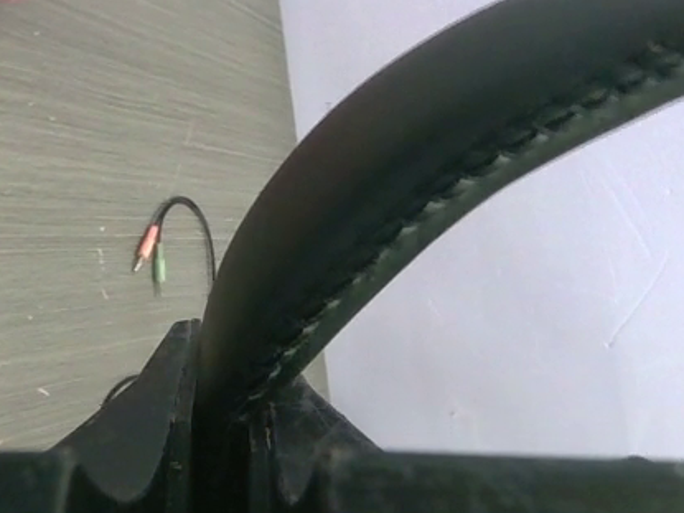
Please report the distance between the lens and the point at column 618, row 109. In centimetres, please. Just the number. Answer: 8.0
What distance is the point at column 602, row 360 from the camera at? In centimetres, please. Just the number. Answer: 78.2
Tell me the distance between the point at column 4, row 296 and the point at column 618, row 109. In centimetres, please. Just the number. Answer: 43.8
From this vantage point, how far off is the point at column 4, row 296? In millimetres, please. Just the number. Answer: 438
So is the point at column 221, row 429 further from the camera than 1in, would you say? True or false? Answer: true
